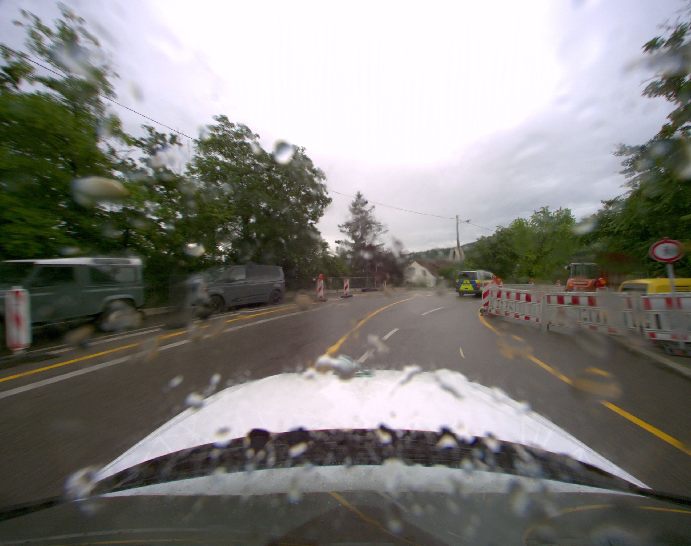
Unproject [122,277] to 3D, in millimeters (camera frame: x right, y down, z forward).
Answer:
(-6564, 162, 7436)

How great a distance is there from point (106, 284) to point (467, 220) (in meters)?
33.0

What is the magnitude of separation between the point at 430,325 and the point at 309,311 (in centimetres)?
476

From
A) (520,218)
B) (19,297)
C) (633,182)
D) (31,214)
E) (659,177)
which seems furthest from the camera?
(520,218)

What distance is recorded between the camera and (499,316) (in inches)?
380

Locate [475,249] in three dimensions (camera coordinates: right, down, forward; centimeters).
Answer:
(1862, -317, 3855)

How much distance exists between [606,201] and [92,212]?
19989 mm

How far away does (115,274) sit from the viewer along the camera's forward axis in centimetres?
723

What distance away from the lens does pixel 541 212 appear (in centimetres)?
4487

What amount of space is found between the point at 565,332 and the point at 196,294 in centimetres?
1172

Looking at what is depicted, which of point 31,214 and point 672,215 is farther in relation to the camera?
point 672,215

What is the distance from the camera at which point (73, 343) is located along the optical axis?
577 cm

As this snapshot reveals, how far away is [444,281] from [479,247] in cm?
1177

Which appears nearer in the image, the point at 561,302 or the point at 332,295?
the point at 561,302

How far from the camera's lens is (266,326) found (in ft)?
24.7

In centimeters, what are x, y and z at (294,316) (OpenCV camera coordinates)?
(-201, 159, 928)

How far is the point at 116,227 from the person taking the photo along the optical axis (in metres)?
9.66

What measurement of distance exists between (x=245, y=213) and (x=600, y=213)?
17.5 metres

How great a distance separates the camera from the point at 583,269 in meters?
16.1

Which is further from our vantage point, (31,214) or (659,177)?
(659,177)

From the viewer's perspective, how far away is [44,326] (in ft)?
15.6

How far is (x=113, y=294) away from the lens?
7111 millimetres

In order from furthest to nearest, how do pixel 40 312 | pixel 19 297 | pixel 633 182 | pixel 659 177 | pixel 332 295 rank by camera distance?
pixel 332 295 → pixel 633 182 → pixel 659 177 → pixel 19 297 → pixel 40 312
